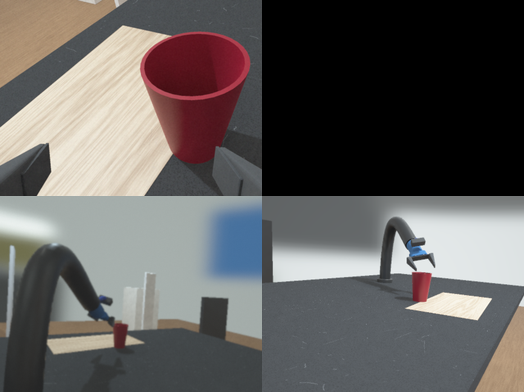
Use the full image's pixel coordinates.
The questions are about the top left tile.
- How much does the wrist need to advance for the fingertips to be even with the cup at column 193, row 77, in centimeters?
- 11.1 cm.
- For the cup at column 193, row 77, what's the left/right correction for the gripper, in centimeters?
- Right by 5.4 cm.
